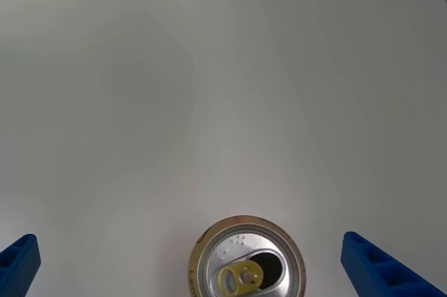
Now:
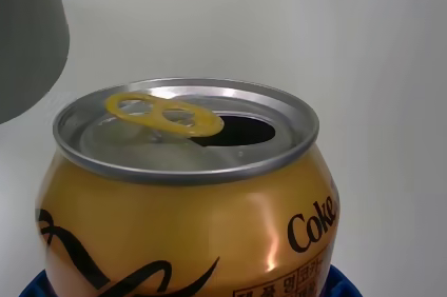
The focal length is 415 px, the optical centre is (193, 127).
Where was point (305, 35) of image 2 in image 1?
out of view
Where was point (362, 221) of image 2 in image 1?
[289, 127]
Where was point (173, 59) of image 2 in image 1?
[85, 60]
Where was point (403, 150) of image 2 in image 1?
[303, 54]
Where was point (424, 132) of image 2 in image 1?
[315, 32]
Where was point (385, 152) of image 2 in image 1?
[289, 62]
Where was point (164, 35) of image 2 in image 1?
[70, 42]
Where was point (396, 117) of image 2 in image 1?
[288, 29]
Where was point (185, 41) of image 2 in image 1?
[89, 40]
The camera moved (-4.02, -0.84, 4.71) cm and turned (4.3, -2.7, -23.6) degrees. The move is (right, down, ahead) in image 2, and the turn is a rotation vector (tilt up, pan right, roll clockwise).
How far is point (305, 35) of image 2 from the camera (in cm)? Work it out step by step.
Same point in image 1: out of view, so can't triangulate
Estimated depth ~ 38.6 cm
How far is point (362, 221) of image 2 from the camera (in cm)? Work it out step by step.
Same point in image 1: (289, 127)
Lens distortion: small
With the camera's turn undone = (289, 127) rotated by (-4.3, 2.7, 23.6) degrees = (295, 201)
Parallax in x = 295 - 362 = -67 px
Pixels from centre = 295 - 193 = 102 px
Depth = (focal length * move right - pixels from centre * move ahead) / parallax = (415 * (-4.02) - 102 * 4.71) / (-67) = (-1668.3 - 480.42) / (-67) = -2148.72 / (-67) = 32.1 cm
